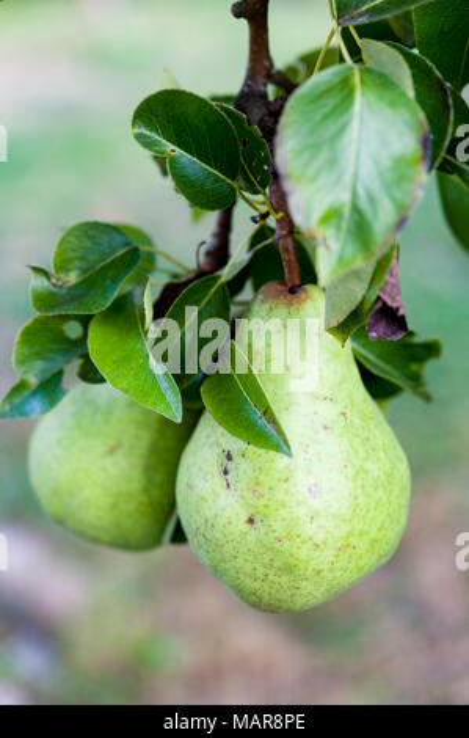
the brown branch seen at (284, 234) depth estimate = 480 mm.
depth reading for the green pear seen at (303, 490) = 460 mm.
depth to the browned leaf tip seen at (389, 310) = 438 mm.
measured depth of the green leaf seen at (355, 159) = 359 mm.
